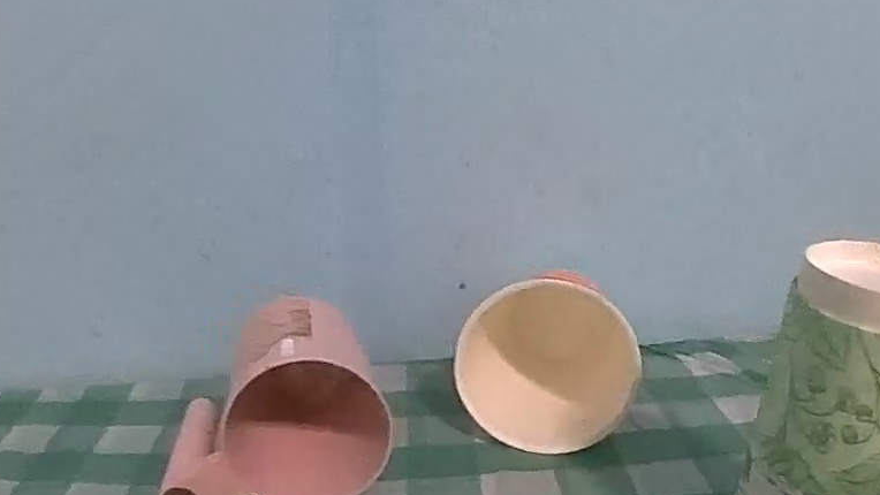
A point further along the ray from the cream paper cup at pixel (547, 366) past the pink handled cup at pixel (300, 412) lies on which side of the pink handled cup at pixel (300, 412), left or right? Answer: left
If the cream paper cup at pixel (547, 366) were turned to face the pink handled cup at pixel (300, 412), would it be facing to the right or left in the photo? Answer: left
